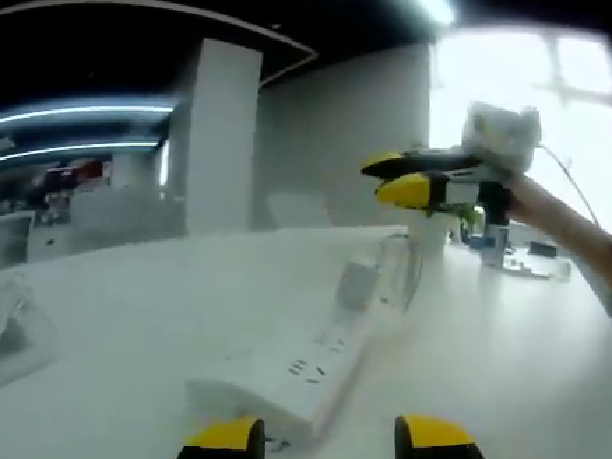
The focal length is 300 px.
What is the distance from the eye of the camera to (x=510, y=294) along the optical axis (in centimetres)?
42.9

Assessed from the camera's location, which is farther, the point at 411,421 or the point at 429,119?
the point at 429,119

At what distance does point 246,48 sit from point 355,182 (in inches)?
71.41

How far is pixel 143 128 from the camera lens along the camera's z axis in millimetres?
3513

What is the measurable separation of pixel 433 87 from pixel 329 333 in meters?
2.578

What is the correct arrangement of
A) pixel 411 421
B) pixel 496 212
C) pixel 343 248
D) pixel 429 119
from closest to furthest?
pixel 411 421 < pixel 496 212 < pixel 343 248 < pixel 429 119

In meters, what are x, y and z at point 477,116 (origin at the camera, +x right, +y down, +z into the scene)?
(0.159, -0.115, 0.235)

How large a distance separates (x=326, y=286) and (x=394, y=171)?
205mm

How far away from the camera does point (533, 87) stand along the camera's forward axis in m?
1.573

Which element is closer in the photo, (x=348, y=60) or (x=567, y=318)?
(x=567, y=318)

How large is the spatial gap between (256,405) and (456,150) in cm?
29.2

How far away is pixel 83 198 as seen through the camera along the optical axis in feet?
2.938

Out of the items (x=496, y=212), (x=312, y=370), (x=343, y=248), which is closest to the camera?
(x=312, y=370)

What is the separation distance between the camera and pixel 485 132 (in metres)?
0.235

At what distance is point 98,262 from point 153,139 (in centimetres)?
386.3

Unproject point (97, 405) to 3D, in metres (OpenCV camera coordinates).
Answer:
(-0.159, 0.119, 0.149)

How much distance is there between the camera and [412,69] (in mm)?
2277

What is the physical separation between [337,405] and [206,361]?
4.66 inches

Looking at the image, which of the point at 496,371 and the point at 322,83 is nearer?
the point at 496,371

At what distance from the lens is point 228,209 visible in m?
2.863

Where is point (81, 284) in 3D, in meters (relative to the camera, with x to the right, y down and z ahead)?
(-0.370, 0.071, 0.378)

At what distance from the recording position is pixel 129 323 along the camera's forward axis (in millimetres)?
276

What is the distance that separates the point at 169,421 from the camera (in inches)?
5.94
